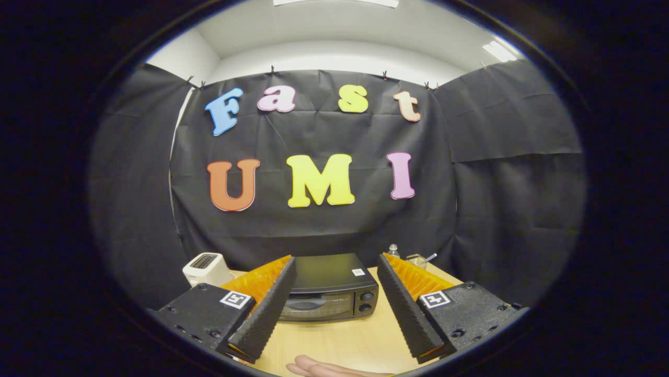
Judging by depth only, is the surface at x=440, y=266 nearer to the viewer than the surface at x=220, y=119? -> No.
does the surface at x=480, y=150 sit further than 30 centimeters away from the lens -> Yes.
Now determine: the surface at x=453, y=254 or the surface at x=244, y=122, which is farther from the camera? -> Looks like the surface at x=453, y=254.
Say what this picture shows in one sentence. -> A fisheye view shows two gripper fingers over a wooden table with kitchen appliances, in front of black cloth with colourful letters on it.
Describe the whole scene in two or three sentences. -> Two dark gripper fingers with orange parts and black-and-white markers reach over a light wooden table, where a black toaster oven and a white appliance stand. Behind the table hangs black cloth with large colourful letters reading "Fast UMI". Part of a person's hand shows at the bottom, and the round fisheye view is surrounded by black.
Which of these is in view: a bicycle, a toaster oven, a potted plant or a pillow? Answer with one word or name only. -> Oven
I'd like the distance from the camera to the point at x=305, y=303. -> I'd say 32.4 centimeters.
